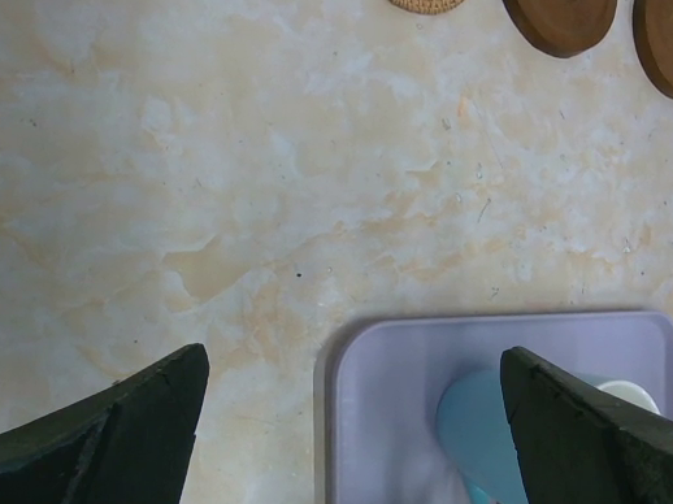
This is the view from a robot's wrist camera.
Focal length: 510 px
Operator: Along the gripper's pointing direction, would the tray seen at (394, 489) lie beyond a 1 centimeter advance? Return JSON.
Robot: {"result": true}
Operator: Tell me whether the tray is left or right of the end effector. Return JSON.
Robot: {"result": "right"}
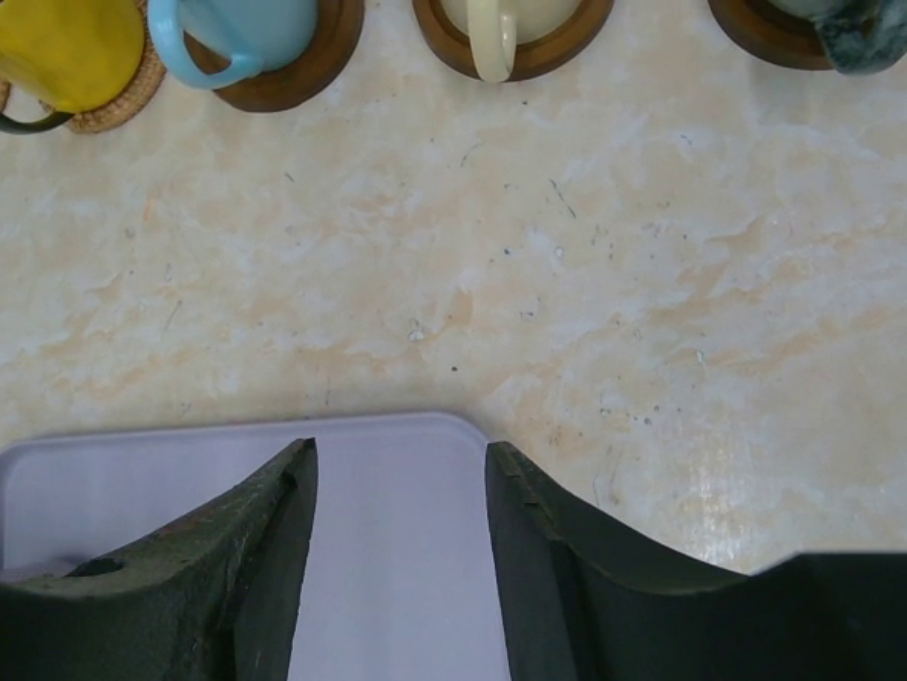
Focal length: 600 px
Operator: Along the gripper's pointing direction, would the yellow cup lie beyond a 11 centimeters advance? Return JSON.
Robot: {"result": true}
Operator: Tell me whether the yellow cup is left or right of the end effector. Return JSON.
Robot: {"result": "left"}
